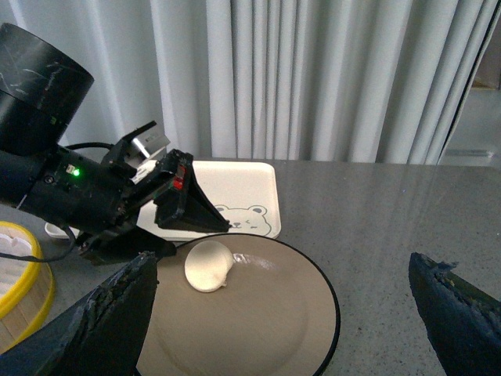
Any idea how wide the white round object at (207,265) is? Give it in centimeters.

5.1 cm.

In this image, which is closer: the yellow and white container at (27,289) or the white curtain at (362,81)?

The yellow and white container.

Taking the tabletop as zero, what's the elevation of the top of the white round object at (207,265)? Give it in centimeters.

5.5 cm.

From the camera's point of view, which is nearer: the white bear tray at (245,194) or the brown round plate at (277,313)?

The brown round plate.

